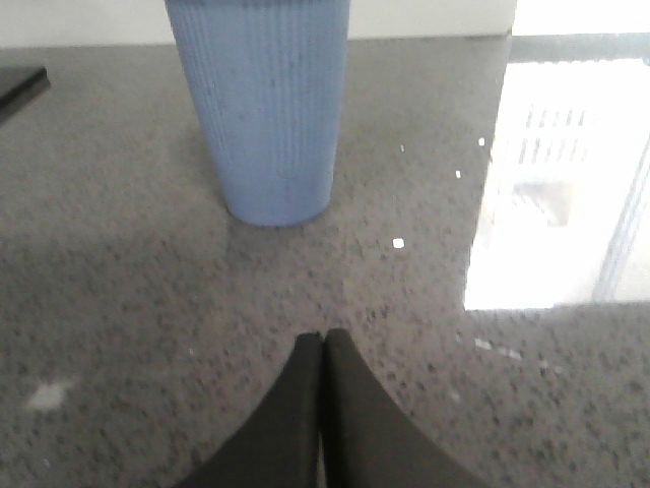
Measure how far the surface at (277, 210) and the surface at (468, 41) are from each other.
Best guess: 39.6cm.
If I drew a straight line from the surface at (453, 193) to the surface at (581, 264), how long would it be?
Estimated: 7.9cm.
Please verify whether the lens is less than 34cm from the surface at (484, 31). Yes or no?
No
